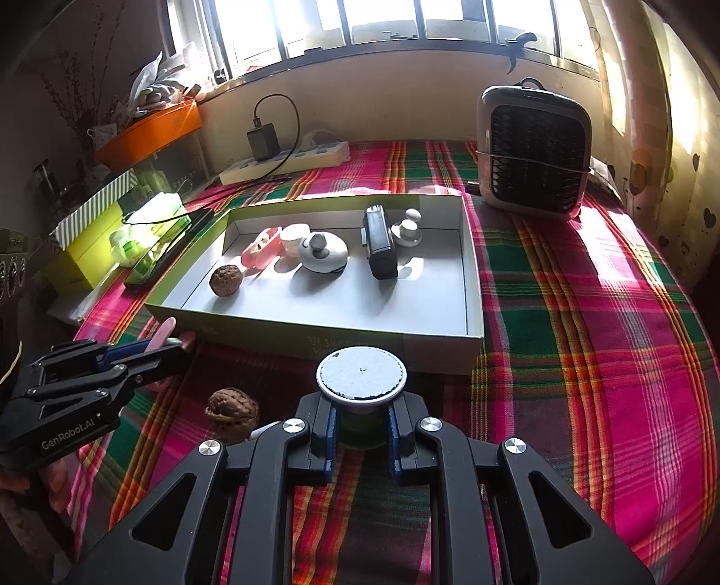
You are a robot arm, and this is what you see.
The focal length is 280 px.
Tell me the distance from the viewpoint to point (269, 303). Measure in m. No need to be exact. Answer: Roughly 0.21 meters from the viewpoint.
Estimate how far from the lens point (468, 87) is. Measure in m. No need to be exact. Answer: 0.37 meters from the camera.
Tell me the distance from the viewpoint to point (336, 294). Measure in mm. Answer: Around 202 millimeters.
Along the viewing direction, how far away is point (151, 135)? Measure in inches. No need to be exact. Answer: It's roughly 14 inches from the lens.
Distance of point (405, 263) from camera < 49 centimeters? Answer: Yep
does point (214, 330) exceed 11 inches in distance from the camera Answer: Nope
